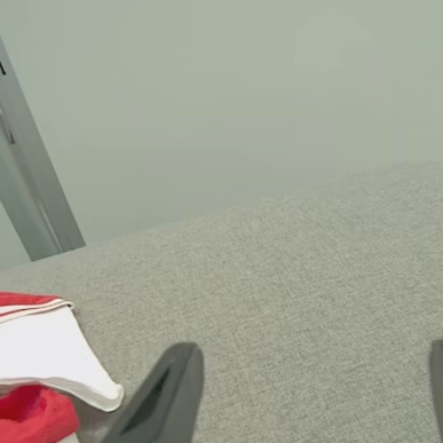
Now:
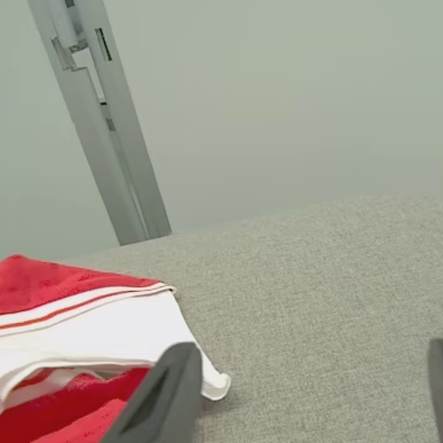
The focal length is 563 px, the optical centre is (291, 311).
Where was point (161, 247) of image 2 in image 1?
[63, 262]
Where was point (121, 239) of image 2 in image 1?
[31, 255]
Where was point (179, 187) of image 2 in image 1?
[90, 199]
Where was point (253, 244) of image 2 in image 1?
[155, 252]
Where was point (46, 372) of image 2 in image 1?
out of view
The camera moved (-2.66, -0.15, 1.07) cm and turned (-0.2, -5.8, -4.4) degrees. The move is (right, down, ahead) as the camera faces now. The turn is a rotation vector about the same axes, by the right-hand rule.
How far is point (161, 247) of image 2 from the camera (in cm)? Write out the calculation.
Same point in image 1: (63, 262)
Lens distortion: small
With the camera's turn undone = (63, 262) rotated by (0.2, 5.8, 4.4) degrees = (131, 247)
Parallax in x = 131 - 161 = -30 px
Pixels from centre = 131 - 291 = -160 px
Depth = (focal length × move right - pixels from centre × move ahead) / parallax = (563 × (-2.66) - (-160) × 1.07) / (-30) = (-1497.58 - (-171.2)) / (-30) = -1326.38 / (-30) = 44.2 cm
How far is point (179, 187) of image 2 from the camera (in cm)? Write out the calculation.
Same point in image 1: (90, 199)
Lens distortion: small
With the camera's turn undone = (90, 199) rotated by (0.2, 5.8, 4.4) degrees = (161, 188)
Parallax in x = 161 - 179 = -18 px
Pixels from centre = 161 - 291 = -130 px
Depth = (focal length × move right - pixels from centre × move ahead) / parallax = (563 × (-2.66) - (-130) × 1.07) / (-18) = (-1497.58 - (-139.1)) / (-18) = -1358.48 / (-18) = 75.5 cm
